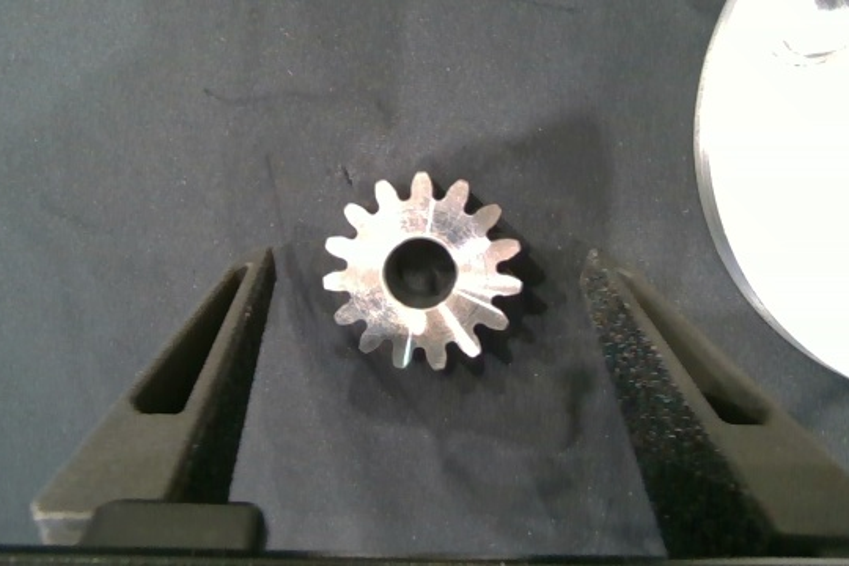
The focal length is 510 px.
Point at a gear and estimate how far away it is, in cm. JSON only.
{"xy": [422, 280], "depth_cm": 12.8}
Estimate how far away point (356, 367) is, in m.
0.139
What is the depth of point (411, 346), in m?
0.113
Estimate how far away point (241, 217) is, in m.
0.136
